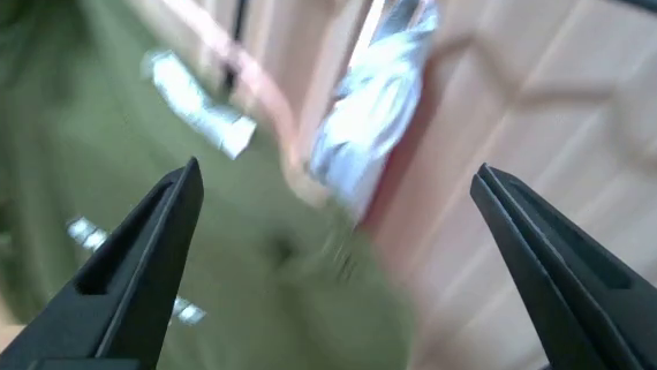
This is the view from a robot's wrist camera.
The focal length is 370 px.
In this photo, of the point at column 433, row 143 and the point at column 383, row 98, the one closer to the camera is the point at column 383, row 98.
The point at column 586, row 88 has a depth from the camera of 0.565m.
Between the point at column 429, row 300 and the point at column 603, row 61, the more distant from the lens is the point at column 429, row 300.
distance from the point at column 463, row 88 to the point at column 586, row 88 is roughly 0.171m
